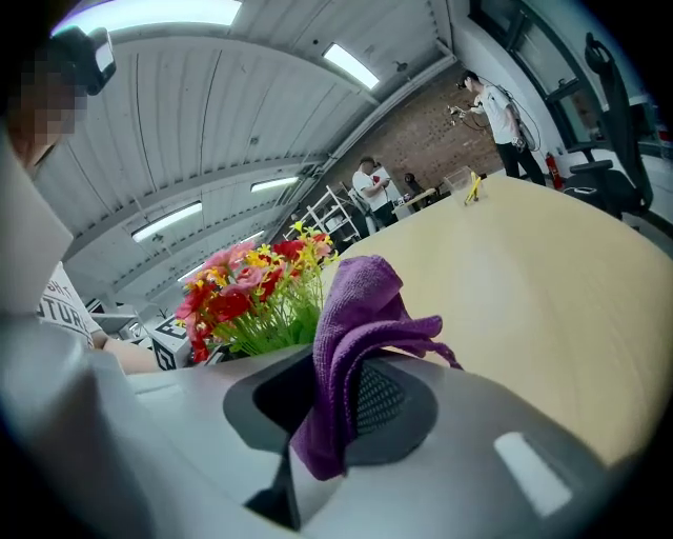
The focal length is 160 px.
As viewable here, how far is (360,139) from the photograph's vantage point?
318.1 centimetres

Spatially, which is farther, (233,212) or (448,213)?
(233,212)

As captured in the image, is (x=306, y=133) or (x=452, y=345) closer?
(x=452, y=345)

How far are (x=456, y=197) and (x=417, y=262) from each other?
34.6 centimetres

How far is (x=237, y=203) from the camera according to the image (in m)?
3.556

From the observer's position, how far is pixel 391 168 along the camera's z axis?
10.281ft

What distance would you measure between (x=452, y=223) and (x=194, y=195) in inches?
136.76

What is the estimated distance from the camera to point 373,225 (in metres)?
2.208

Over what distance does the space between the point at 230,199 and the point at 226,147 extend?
161.6 centimetres

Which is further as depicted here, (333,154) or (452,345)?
(333,154)

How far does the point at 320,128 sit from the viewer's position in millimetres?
2718

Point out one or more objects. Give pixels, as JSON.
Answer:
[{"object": "purple cloth", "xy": [351, 337]}]

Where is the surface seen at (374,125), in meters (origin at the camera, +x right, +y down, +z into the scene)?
(0.920, -3.162, 2.811)

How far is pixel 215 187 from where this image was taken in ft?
7.467

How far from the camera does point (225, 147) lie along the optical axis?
1787mm

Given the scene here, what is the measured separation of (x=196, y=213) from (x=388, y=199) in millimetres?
3724

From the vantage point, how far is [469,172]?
1.279ft

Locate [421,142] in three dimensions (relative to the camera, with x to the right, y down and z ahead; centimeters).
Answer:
(175.9, -250.8, 248.2)
